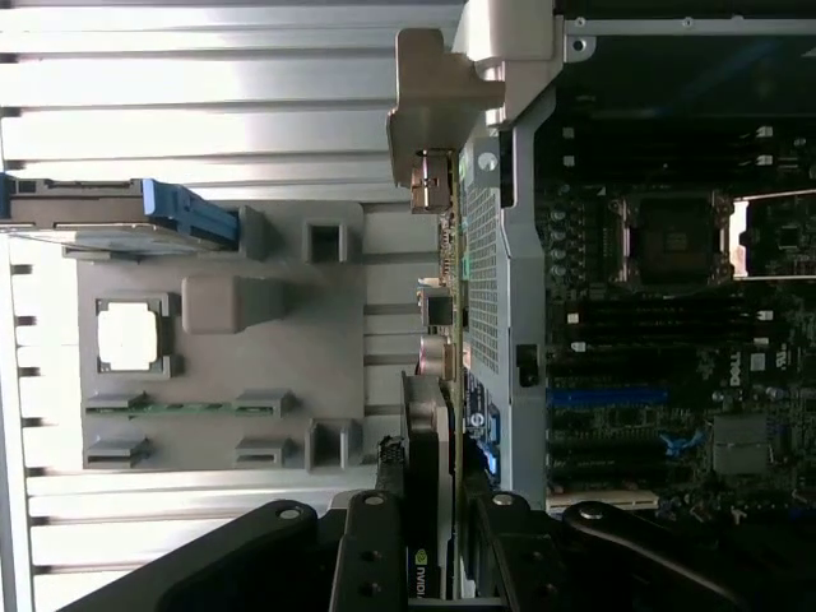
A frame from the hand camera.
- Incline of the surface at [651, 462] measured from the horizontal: 1 degree
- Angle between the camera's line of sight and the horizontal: 88 degrees
